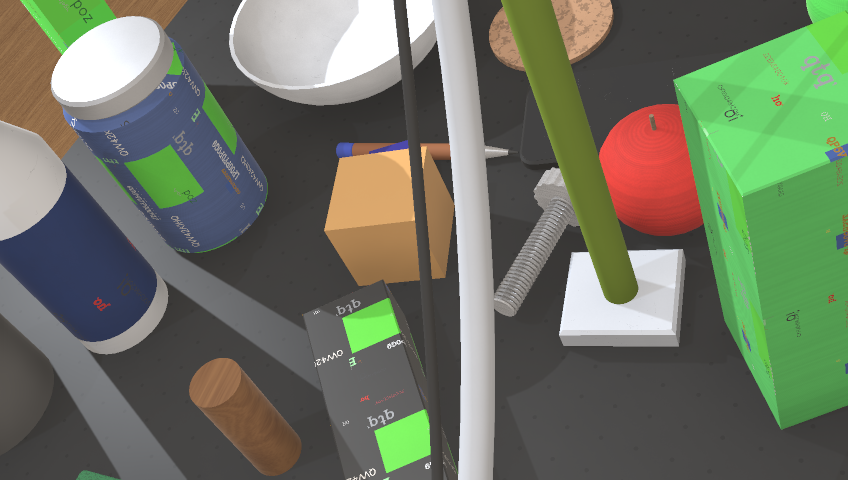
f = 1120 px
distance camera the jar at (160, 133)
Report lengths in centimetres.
65.7
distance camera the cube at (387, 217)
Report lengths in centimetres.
63.1
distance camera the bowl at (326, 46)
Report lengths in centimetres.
82.9
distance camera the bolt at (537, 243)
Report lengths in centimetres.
62.3
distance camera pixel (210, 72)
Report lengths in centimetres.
86.3
